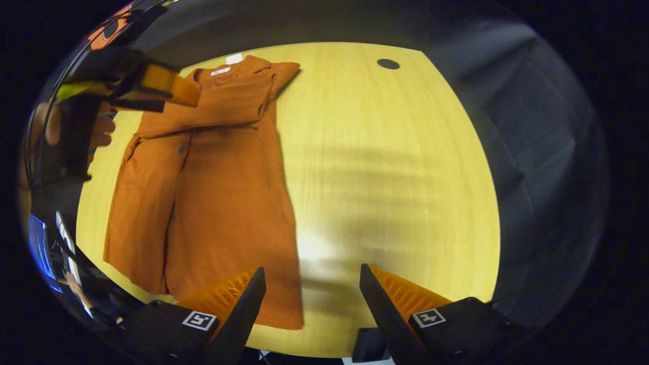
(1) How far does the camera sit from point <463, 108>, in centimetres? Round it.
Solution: 32 cm.
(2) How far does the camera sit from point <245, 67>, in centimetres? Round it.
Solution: 38 cm.
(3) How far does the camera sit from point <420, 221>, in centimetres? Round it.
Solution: 22 cm.
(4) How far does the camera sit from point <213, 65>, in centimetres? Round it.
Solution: 45 cm.
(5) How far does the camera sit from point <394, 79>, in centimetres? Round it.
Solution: 36 cm.
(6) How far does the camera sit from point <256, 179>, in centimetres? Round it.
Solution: 24 cm.
